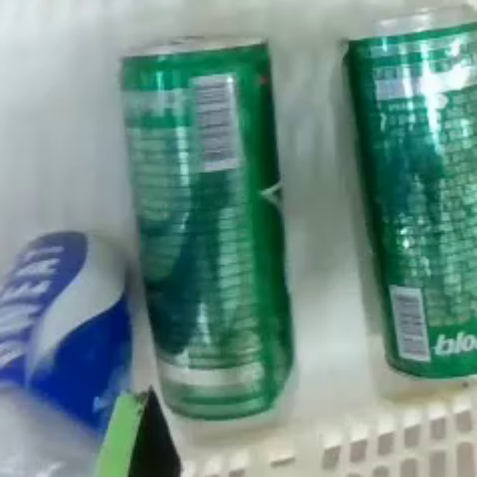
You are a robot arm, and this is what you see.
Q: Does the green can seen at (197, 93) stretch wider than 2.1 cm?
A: Yep
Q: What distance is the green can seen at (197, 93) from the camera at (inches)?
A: 8.6 in
